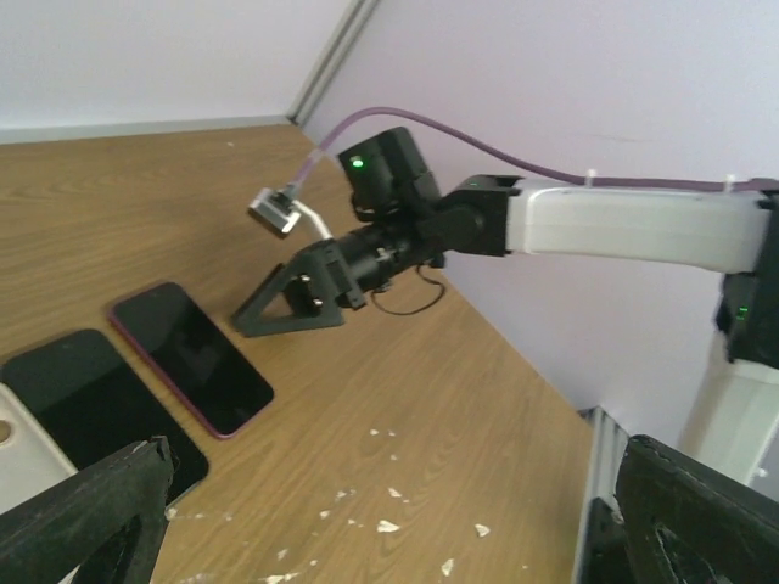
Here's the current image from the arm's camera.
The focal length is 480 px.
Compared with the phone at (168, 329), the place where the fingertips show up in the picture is lower.
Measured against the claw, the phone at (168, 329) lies left.
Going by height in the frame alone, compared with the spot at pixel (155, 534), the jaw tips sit higher.
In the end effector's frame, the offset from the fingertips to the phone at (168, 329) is 18.8 cm left, 12.8 cm down and 28.4 cm forward.
